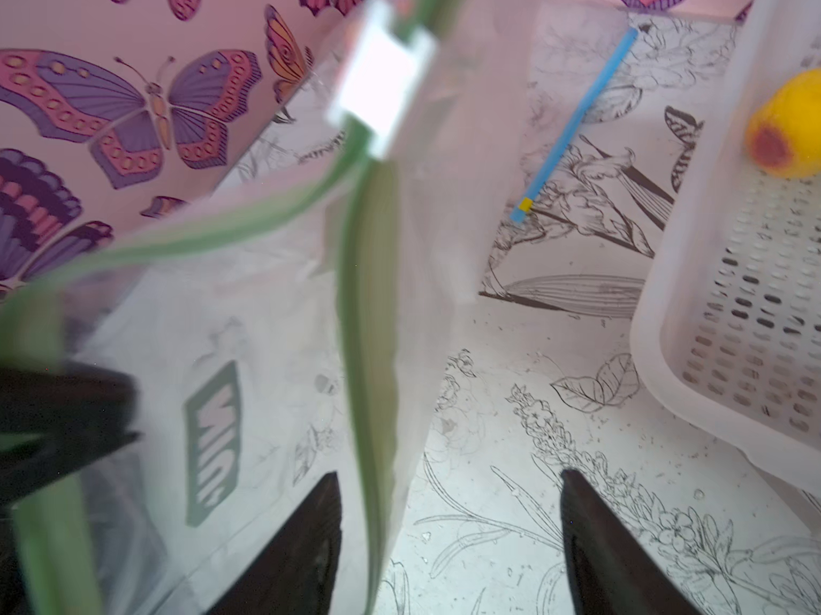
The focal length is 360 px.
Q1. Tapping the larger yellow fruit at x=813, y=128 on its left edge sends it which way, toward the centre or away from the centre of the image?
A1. away from the centre

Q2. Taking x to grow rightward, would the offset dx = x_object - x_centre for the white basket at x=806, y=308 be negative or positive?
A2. positive

